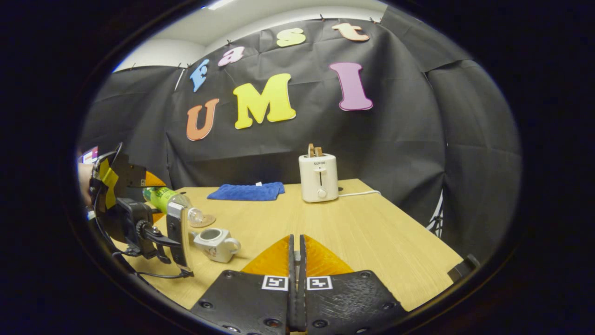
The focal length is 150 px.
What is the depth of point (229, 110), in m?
0.745
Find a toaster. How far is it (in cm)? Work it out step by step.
Location: (318, 177)
Endpoints: (300, 174), (337, 170)
Apparent size = sqrt((337 - 300)^2 + (174 - 170)^2) = 37 px
Physical size ≈ 12.3 cm
Depth = focal length * physical size / apparent size = 150 * 12.3 / 37 = 49.9 cm
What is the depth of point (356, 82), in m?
0.523
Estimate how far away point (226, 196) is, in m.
0.595
